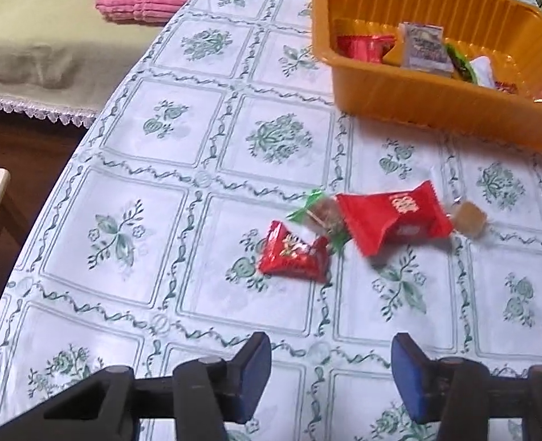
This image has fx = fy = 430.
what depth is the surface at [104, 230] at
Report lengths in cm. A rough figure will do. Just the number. 25
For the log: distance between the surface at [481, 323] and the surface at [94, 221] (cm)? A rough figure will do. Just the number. 25
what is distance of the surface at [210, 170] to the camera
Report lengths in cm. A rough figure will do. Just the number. 28
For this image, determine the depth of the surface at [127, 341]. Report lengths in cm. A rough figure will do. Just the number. 22
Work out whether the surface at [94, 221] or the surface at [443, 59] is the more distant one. surface at [443, 59]
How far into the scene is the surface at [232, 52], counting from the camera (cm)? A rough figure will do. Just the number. 36
